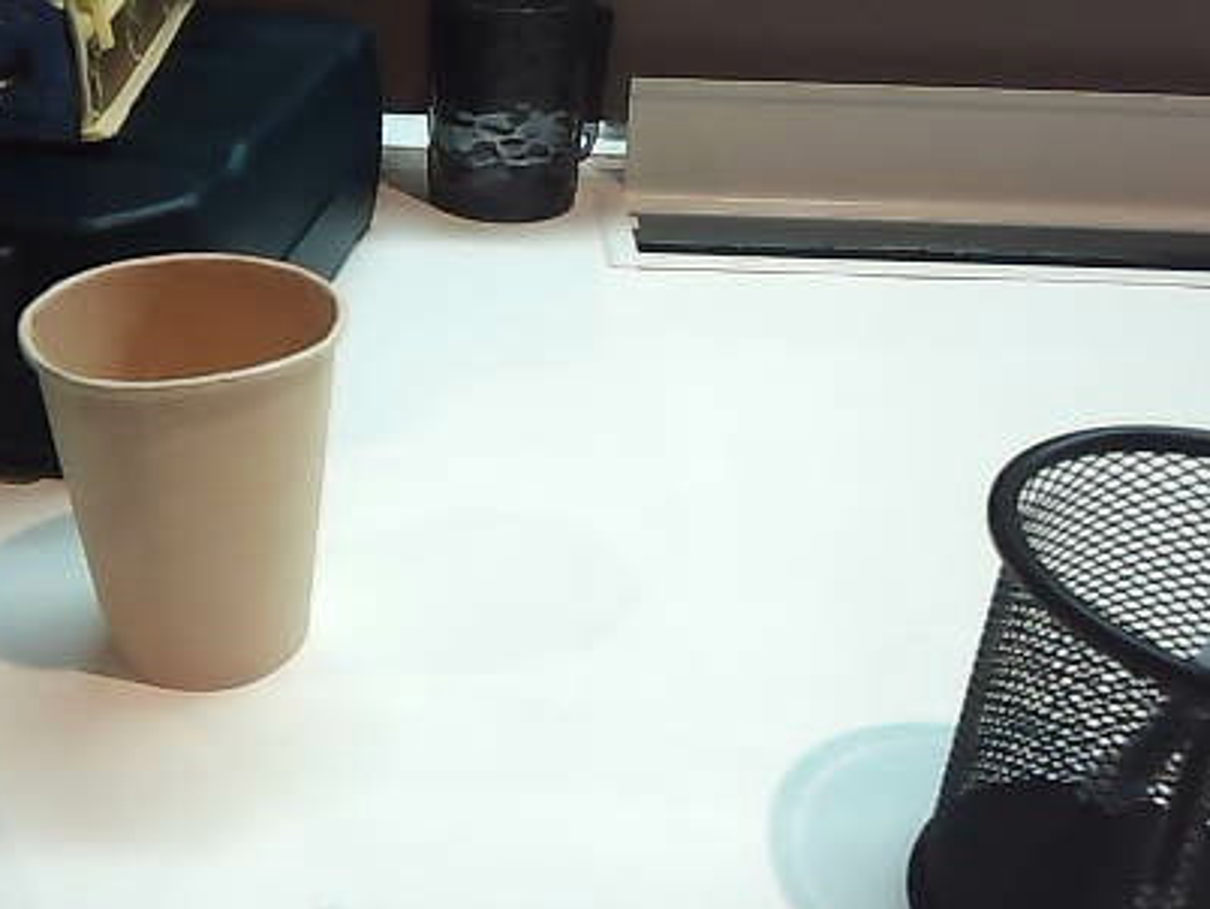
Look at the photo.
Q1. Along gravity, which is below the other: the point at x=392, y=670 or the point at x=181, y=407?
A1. point at x=392, y=670

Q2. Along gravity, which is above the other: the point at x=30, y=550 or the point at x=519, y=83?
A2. point at x=519, y=83

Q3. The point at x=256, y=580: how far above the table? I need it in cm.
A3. 3.3

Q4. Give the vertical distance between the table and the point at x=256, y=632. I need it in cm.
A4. 1.6

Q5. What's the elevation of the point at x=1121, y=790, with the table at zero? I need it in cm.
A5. 6.6

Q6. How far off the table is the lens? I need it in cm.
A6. 23.1

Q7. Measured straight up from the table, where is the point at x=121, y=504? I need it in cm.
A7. 5.8

